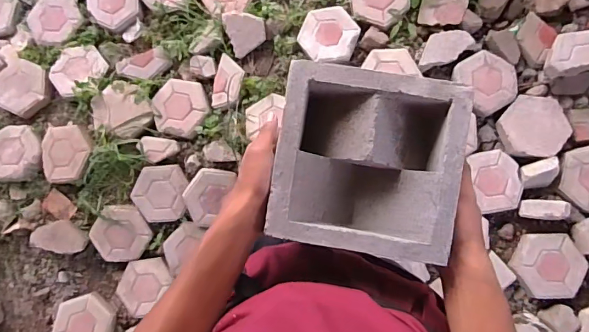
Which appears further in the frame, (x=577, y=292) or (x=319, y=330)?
(x=577, y=292)

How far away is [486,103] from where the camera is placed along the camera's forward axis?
55.43 inches

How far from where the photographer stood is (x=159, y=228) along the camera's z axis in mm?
1515

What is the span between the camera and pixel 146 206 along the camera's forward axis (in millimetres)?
1488

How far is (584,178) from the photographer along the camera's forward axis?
1.341 meters

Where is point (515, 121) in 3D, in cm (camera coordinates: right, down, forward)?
(72.6, -14.5, 140.2)

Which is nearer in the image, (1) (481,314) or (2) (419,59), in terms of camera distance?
(1) (481,314)

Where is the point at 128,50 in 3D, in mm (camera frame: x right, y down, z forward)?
(-624, -433, 1590)

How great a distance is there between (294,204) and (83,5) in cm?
154.4

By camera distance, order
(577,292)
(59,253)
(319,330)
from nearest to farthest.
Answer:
(319,330) → (577,292) → (59,253)

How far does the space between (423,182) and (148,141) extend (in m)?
1.219

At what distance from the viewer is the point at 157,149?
150.8 cm

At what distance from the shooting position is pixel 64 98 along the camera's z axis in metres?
1.549

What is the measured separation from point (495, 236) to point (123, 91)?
138.8 centimetres

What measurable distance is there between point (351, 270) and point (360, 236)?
7.3cm

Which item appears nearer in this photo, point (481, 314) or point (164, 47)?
point (481, 314)

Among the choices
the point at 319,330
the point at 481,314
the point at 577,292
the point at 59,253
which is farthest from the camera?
the point at 59,253

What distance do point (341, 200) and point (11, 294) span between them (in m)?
1.580

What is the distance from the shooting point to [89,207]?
1511 millimetres

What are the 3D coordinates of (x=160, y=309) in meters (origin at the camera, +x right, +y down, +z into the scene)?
(-0.135, 0.144, 0.428)

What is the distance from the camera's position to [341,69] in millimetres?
471

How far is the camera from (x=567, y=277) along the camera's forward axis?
134.2cm

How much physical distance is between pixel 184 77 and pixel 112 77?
260 millimetres
